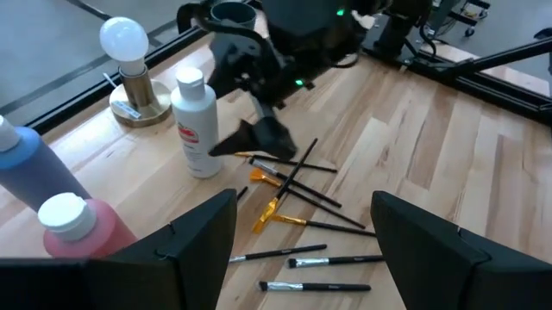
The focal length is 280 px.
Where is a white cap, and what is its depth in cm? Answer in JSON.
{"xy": [65, 214], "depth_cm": 18.6}
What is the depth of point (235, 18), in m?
0.53
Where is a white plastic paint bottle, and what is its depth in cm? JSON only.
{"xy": [192, 96], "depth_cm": 29.5}
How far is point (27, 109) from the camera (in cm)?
152.7
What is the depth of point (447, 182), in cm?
44.6
